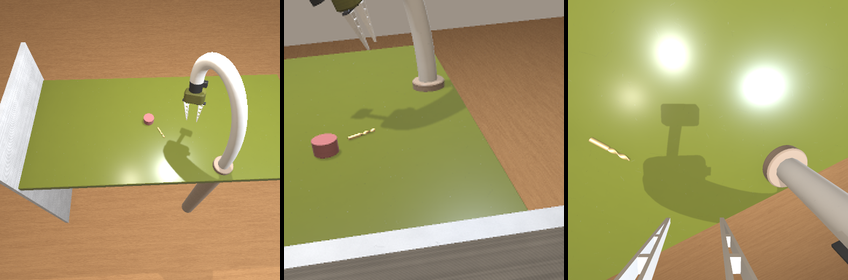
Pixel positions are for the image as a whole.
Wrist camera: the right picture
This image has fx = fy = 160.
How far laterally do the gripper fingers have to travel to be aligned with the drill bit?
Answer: left: 0.149 metres
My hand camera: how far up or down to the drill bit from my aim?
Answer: up: 0.037 metres
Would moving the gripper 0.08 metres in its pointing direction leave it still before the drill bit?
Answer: yes
